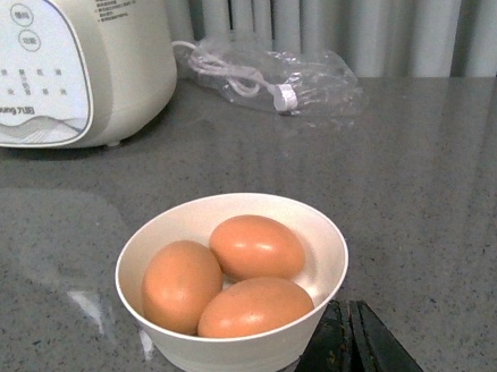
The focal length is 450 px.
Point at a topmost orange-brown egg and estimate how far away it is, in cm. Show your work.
Location: (251, 245)
Endpoints: (210, 248), (302, 245)
Size in pixels = sqrt((302 - 210)^2 + (248 - 245)^2) = 92 px
Real size: about 5.2 cm
Distance = focal length * real size / size in pixels = 450 * 5.2 / 92 = 25.4 cm
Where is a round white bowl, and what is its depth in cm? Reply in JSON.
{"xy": [242, 358], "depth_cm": 19.7}
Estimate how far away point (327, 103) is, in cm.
51.2
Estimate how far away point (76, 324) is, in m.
0.252
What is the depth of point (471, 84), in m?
0.618
